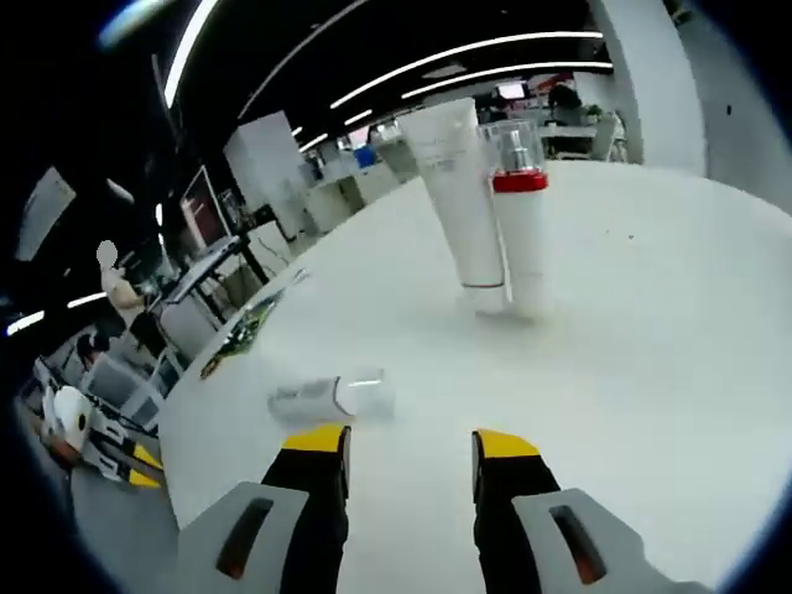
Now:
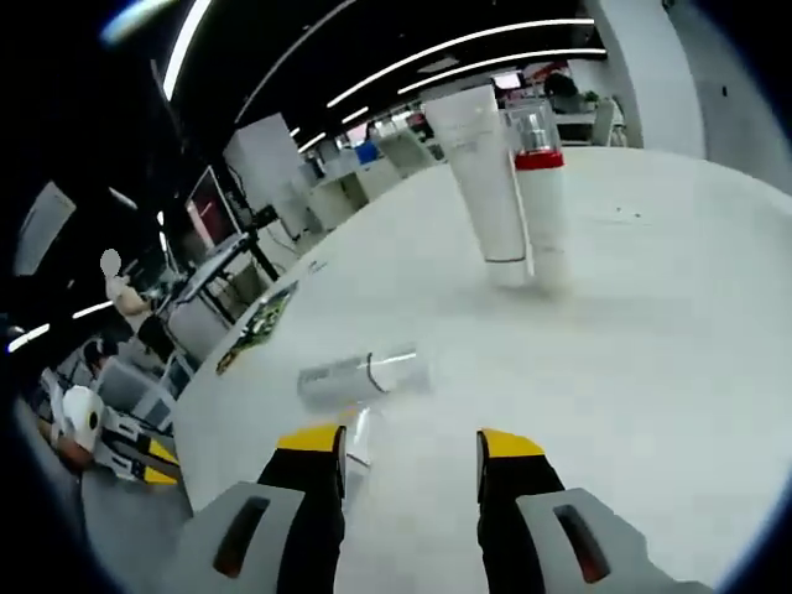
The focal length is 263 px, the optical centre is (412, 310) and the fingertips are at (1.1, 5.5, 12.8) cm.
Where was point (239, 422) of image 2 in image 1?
[218, 432]
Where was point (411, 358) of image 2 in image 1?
[377, 384]
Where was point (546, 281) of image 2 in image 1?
[524, 308]
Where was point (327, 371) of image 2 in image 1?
[296, 392]
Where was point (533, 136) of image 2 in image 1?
[515, 155]
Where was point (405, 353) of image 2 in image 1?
[371, 379]
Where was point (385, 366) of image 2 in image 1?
[352, 391]
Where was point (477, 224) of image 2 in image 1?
[453, 246]
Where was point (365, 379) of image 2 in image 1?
[331, 402]
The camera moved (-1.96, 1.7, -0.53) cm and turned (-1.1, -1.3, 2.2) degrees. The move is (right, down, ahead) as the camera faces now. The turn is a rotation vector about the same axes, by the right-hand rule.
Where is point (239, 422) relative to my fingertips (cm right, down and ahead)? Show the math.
Match in image 1: (218, 432)
Lens distortion: too large to triangulate
Estimated depth ≈ 24.6 cm
Right of the camera ≈ -20.9 cm
Down from the camera ≈ 13.6 cm
Offset = (right, down, depth) - fingertips = (-20.9, 13.6, 24.6) - (1.1, 5.5, 12.8) = (-22.0, 8.1, 11.8) cm
Between the fingers? no
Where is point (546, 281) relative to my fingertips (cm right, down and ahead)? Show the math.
Match in image 1: (524, 308)
Lens distortion: too large to triangulate
Estimated depth ≈ 22.0 cm
Right of the camera ≈ 12.4 cm
Down from the camera ≈ -2.7 cm
Offset = (right, down, depth) - fingertips = (12.4, -2.7, 22.0) - (1.1, 5.5, 12.8) = (11.3, -8.2, 9.2) cm
Between the fingers? no
